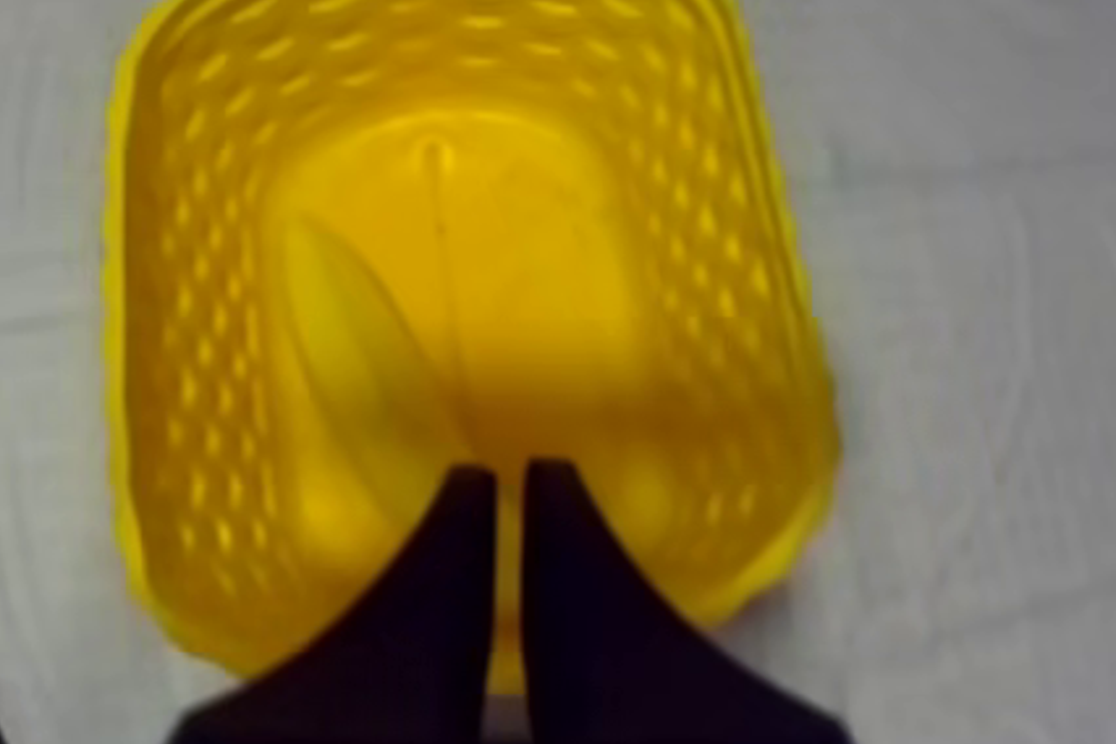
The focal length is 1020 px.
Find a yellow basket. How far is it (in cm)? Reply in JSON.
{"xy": [454, 265], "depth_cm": 36.2}
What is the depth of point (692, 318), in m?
0.325
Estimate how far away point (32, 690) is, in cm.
31.1
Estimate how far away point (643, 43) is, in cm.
32.4
